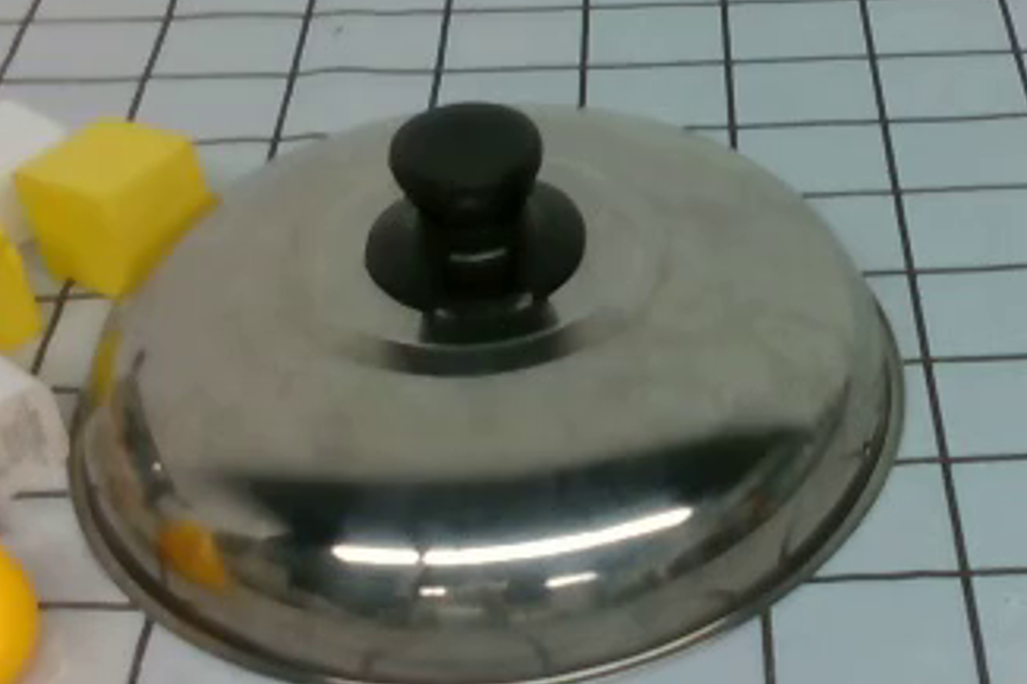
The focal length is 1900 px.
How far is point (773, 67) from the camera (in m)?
0.632
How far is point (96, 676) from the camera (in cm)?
43.8
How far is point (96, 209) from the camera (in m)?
0.521
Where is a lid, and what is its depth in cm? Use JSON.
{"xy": [493, 420], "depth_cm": 43.5}
